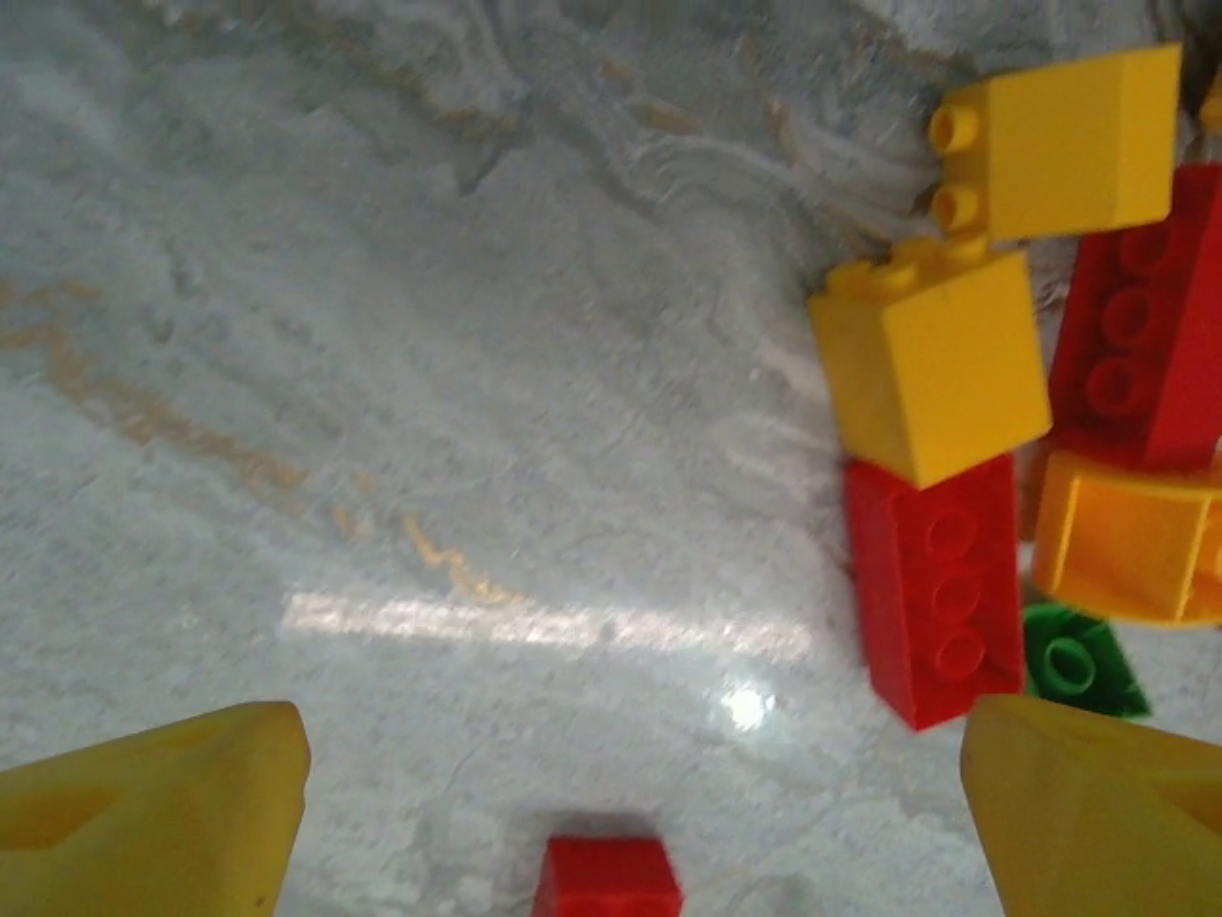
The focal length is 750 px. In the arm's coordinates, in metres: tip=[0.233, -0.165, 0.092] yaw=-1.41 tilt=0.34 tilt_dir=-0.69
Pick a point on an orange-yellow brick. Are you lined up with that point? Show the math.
Orange-yellow brick: pixel (927, 335)
Where the gripper would land: (539, 538)
Offset right in the picture: about 0.071 m
Offset up in the picture: about 0.045 m
Picture right, in the arm's axes = (cos(yaw), sin(yaw)) = (cos(-1.41), sin(-1.41)) = (0.160, -0.987)
Picture up, in the arm's axes = (-sin(yaw), cos(yaw)) = (0.987, 0.160)
Move = offset right * picture right + offset up * picture up = 0.071 * (0.160, -0.987) + 0.045 * (0.987, 0.160) = (0.056, -0.063) m
New position = tip + move = (0.233, -0.165) + (0.056, -0.063) = (0.289, -0.228) m
Distance to move = sqrt(0.056^2 + (-0.063)^2) = 0.084 m
Lined up (within 0.02 m)? 0.084 >= 0.02, so no
